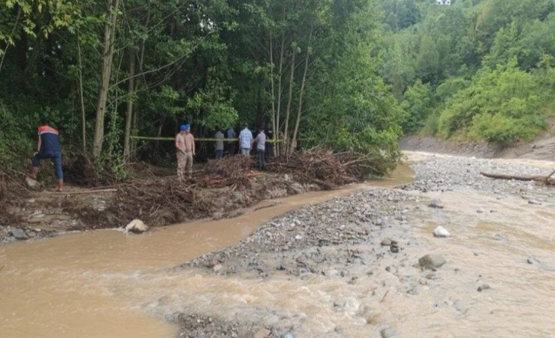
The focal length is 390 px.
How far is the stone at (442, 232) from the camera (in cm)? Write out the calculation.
Edges: (432, 233), (450, 233)
True span ≈ 36.4 cm
Apparent span = 450 − 432 = 18 px
Distance = focal length × true span / apparent span = 390 × 36.4 / 18 = 788.7 cm
